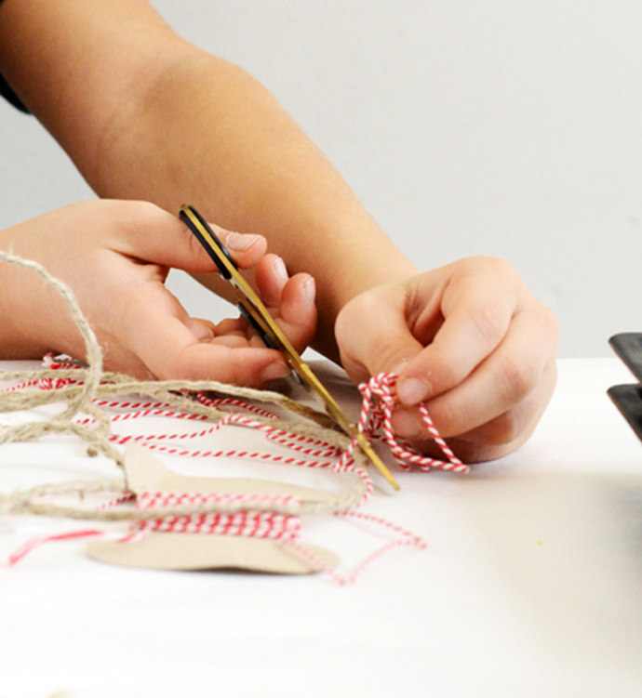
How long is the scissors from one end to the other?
Best guess, 13.9 centimeters.
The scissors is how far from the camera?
About 46.1 centimeters from the camera.
